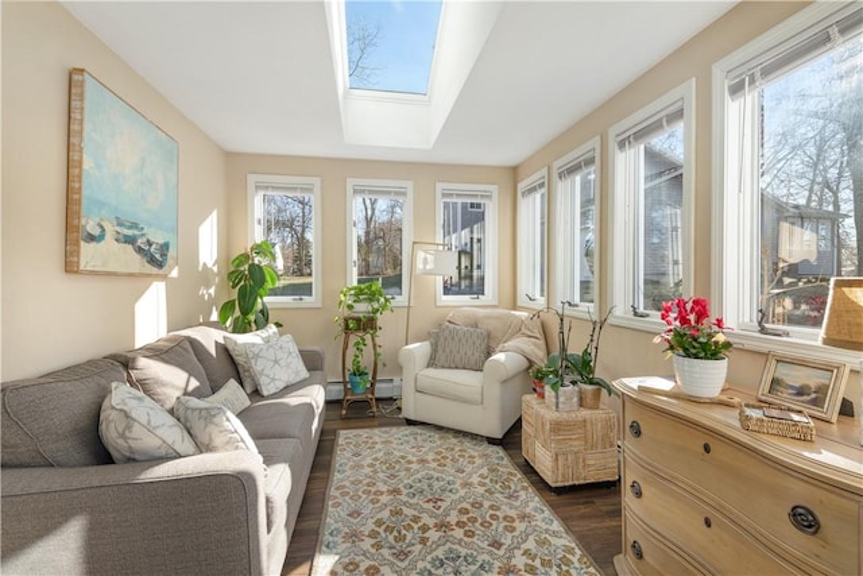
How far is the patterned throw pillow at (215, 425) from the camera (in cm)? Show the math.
Edges: (176, 400), (258, 453)
Actual span ≈ 37.7 cm
Apparent span = √((258 − 176)² + (453 − 400)²) = 98 px
Focal length ≈ 380 px
Depth = focal length × actual span ÷ apparent span = 380 × 37.7 ÷ 98 = 146.2 cm
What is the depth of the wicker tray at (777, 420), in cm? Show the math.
Edges: (738, 415), (815, 428)
Actual span ≈ 23.3 cm
Apparent span = √((815 − 738)² + (428 − 415)²) = 78 px
Depth = focal length × actual span ÷ apparent span = 380 × 23.3 ÷ 78 = 113.5 cm
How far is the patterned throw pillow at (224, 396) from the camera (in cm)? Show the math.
Edges: (205, 401), (234, 378)
Actual span ≈ 22.4 cm
Apparent span = √((234 − 205)² + (401 − 378)²) = 37 px
Depth = focal length × actual span ÷ apparent span = 380 × 22.4 ÷ 37 = 230.1 cm
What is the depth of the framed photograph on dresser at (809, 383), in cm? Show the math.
Edges: (762, 373), (844, 394)
Actual span ≈ 28.3 cm
Apparent span = √((844 − 762)² + (394 − 373)²) = 85 px
Depth = focal length × actual span ÷ apparent span = 380 × 28.3 ÷ 85 = 126.5 cm
